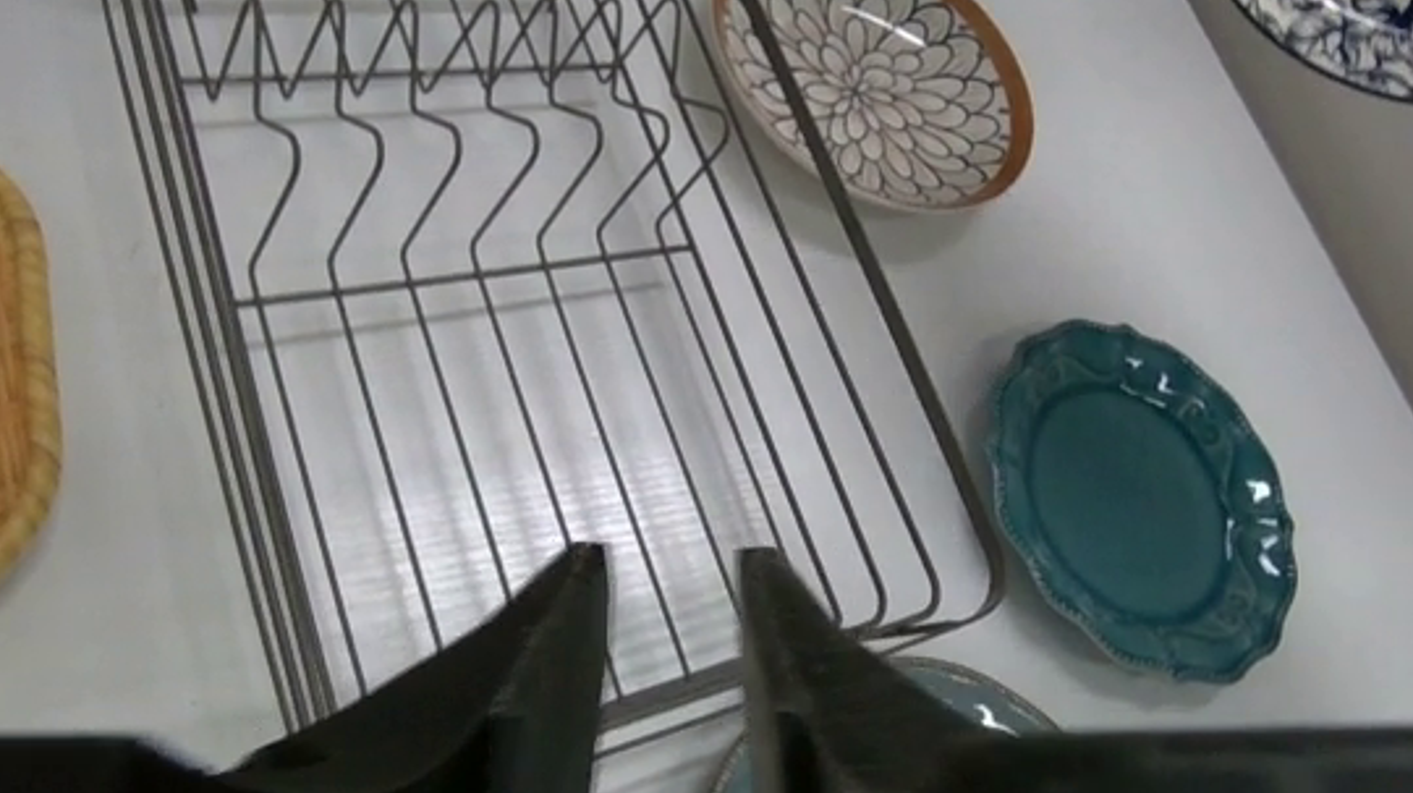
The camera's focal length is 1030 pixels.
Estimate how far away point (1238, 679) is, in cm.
53.9
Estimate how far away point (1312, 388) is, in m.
0.658
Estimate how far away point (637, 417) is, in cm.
46.5
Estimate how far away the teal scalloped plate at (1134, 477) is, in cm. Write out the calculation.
Real size ≈ 20.3 cm
Edge pixels: (1035, 336), (1249, 668)
Size in the image = sqrt((1249 - 1035)^2 + (668 - 336)^2) = 395 px
Depth = focal length * real size / size in the image = 1030 * 20.3 / 395 = 52.9 cm
